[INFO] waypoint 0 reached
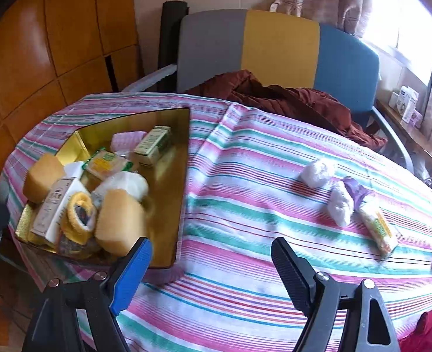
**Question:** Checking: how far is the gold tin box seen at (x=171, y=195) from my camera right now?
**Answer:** 24.3 cm

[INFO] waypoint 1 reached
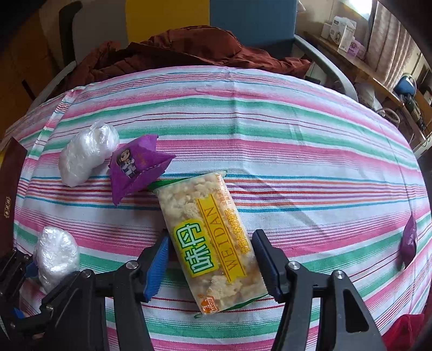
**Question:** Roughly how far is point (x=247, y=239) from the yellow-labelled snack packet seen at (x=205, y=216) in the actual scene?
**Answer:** 3.1 cm

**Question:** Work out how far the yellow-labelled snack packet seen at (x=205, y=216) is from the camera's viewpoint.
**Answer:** 10.6 cm

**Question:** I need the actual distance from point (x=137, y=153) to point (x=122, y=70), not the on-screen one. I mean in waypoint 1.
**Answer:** 33.0 cm

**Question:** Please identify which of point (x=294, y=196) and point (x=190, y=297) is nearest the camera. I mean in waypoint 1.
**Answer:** point (x=190, y=297)

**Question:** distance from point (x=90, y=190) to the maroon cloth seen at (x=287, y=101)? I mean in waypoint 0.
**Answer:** 54.2 cm

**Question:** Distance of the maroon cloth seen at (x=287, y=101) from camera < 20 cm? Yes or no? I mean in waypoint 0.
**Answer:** no

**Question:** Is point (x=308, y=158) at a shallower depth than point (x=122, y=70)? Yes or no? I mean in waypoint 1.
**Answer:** yes

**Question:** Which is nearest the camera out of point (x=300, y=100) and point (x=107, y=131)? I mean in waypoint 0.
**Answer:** point (x=107, y=131)

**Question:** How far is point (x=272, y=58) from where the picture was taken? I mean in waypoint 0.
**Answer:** 71.8 cm

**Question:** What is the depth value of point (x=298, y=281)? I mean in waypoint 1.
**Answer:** 6.0 cm

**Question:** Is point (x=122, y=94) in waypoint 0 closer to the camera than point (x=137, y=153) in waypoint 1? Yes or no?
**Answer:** no

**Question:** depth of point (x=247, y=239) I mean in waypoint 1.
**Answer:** 10.1 cm

